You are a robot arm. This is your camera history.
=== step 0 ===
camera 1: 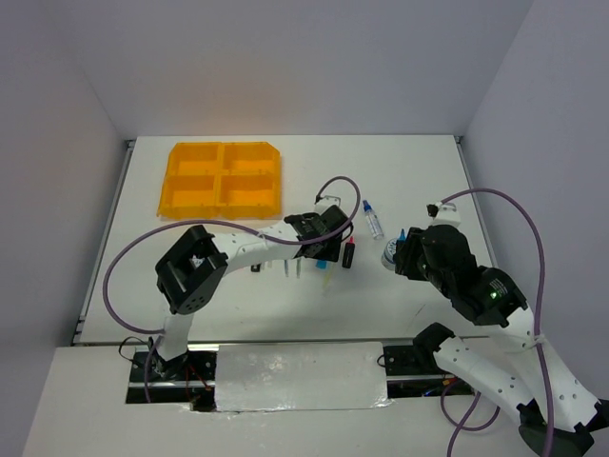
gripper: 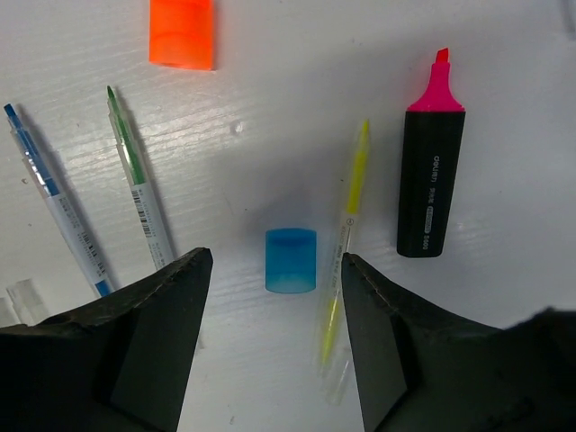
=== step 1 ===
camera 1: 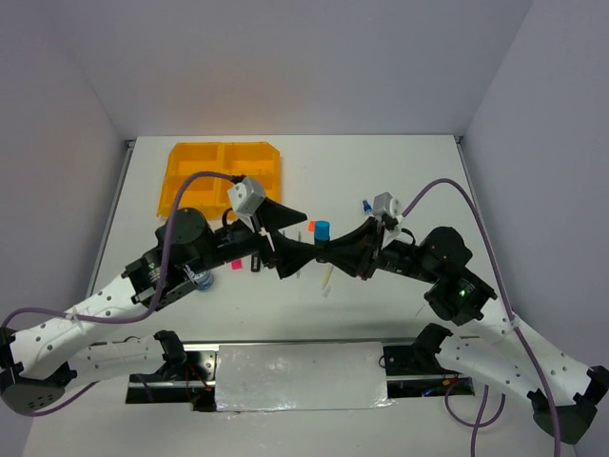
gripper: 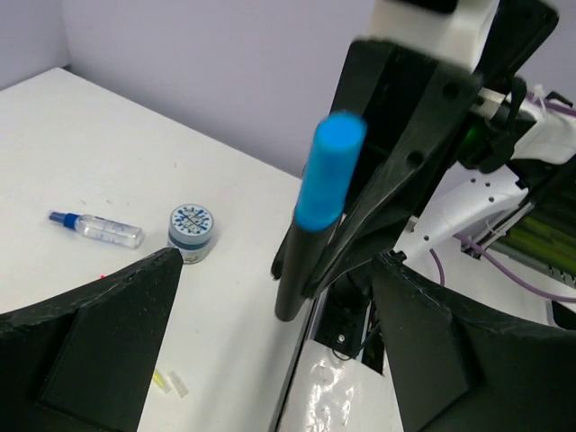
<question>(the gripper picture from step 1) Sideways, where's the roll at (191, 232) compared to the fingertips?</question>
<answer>To line the gripper up with the roll at (191, 232), it needs to move 13.4 cm to the left.</answer>
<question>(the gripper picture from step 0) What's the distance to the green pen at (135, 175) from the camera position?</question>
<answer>The depth of the green pen at (135, 175) is 17.1 cm.</answer>
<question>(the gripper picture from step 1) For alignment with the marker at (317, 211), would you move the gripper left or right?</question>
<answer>Compared with the jaws, the marker at (317, 211) is off to the right.</answer>
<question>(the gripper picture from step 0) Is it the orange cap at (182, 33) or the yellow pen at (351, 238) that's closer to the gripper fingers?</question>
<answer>Weighing the orange cap at (182, 33) against the yellow pen at (351, 238), the one closer to the hand is the yellow pen.</answer>
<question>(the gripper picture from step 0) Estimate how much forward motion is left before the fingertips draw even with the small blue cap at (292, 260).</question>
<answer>The along-axis distance from the fingertips to the small blue cap at (292, 260) works out to 1.6 cm.</answer>
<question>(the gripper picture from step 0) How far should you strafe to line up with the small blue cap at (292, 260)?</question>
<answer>The arm's lateral step to align the jaws with the small blue cap at (292, 260) is 0.8 cm to the right.</answer>
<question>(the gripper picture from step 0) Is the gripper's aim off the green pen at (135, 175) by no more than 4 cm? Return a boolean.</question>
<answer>False</answer>
